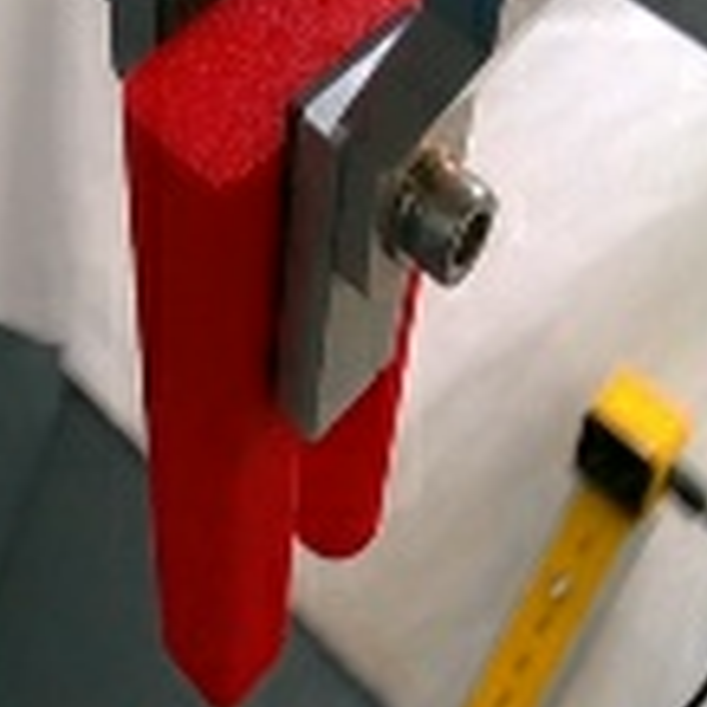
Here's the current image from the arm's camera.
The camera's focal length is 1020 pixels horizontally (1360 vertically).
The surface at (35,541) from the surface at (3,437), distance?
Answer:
It's about 5.2cm.
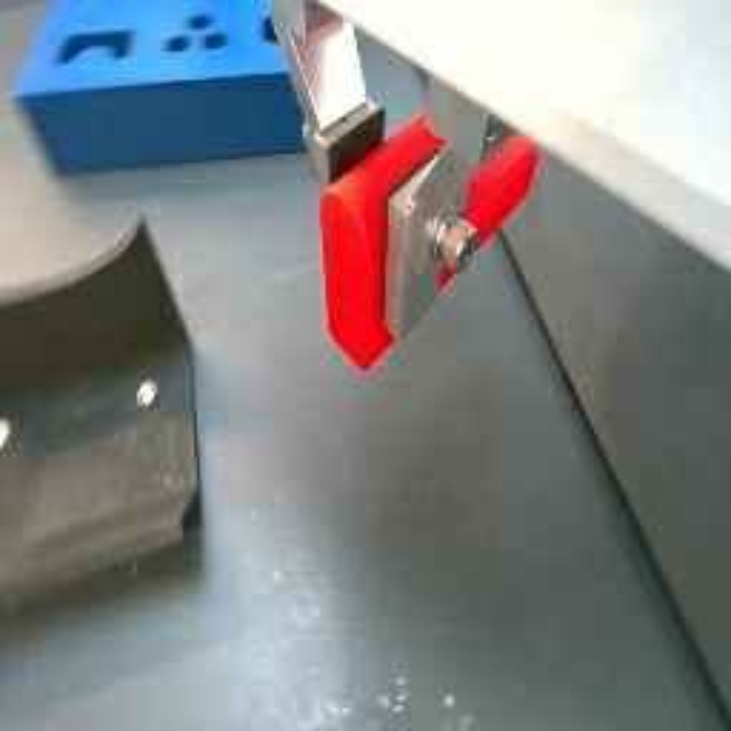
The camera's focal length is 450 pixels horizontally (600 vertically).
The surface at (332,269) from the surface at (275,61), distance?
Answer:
It's about 22.6cm.
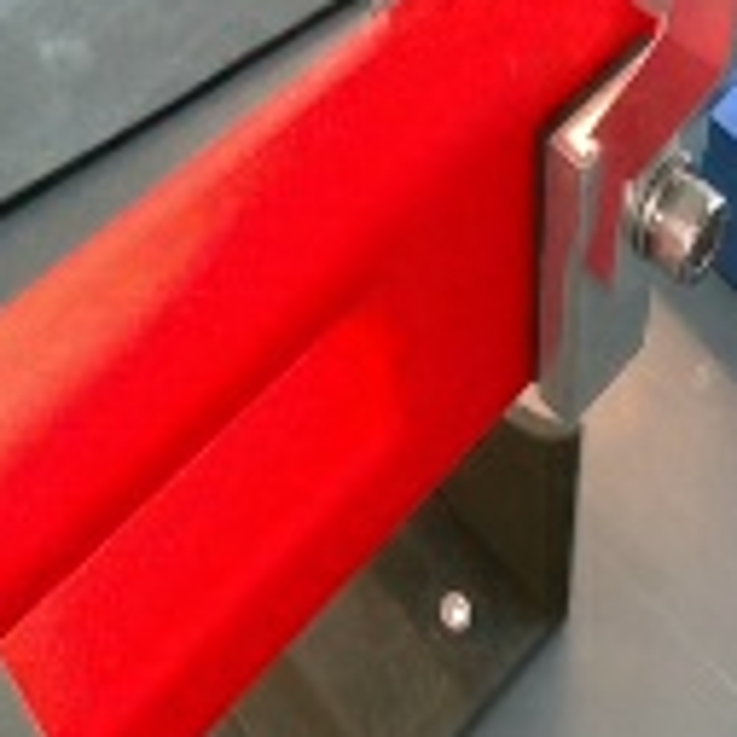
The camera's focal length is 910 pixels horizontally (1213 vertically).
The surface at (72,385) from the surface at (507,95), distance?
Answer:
It's about 6.0cm.
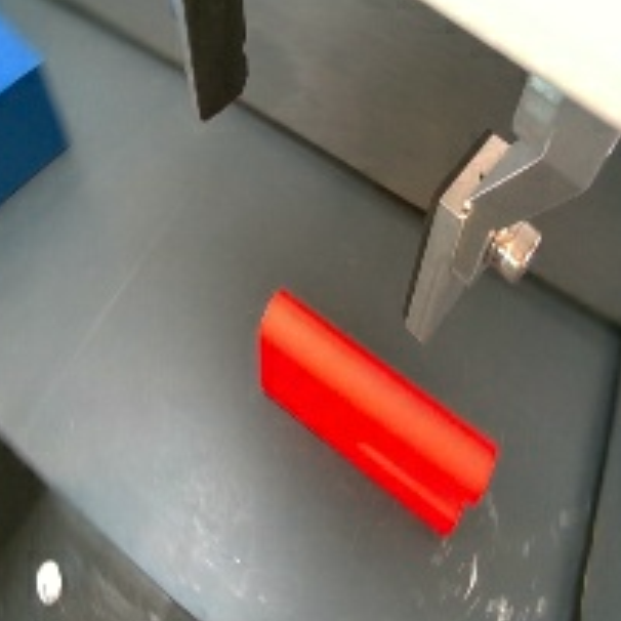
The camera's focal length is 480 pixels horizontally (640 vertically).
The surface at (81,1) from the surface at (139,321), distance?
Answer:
It's about 22.3cm.
